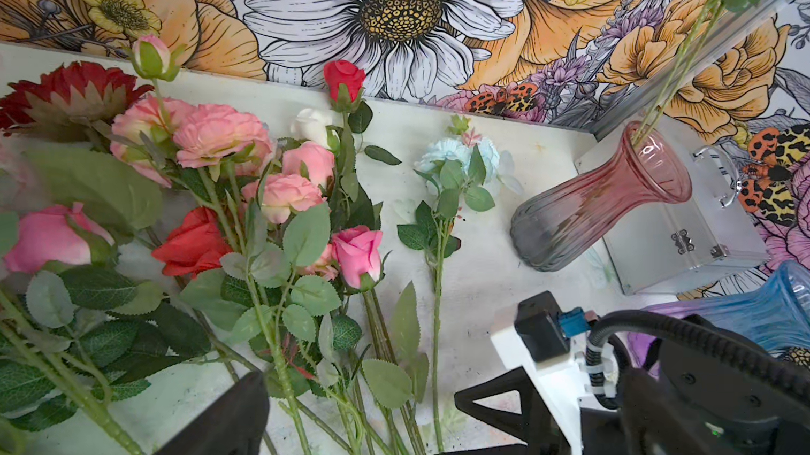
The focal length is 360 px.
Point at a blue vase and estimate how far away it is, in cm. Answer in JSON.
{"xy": [786, 314], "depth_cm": 39.3}
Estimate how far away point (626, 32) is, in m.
0.61
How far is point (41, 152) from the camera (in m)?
0.28
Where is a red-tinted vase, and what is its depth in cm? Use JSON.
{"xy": [568, 216], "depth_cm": 45.9}
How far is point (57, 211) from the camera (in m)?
0.27
